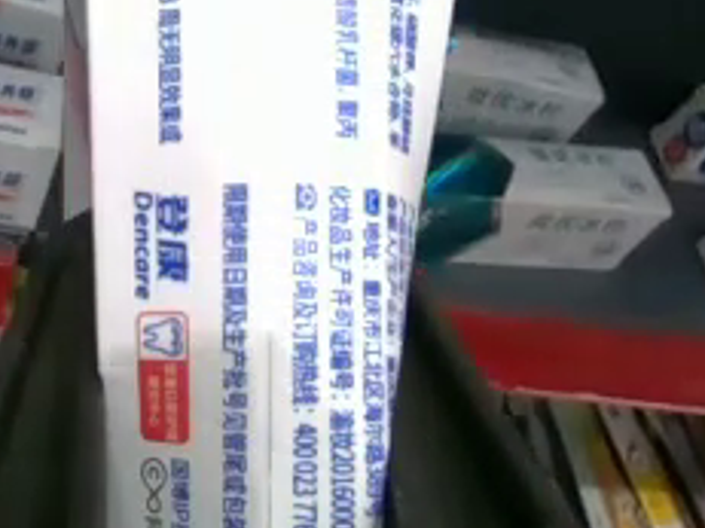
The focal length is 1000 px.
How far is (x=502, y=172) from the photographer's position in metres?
0.472

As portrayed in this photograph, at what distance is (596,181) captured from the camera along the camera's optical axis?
0.497 metres

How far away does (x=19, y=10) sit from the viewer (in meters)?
0.404

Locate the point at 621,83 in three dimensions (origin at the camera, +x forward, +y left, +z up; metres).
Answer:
(0.798, -0.187, 0.131)

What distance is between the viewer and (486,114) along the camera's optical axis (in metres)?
0.534

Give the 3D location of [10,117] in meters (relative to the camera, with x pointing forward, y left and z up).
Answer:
(0.361, 0.129, 0.055)

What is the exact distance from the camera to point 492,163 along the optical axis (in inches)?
18.66

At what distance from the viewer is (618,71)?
31.27 inches

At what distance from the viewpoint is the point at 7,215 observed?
0.390 meters

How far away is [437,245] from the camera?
0.481 m

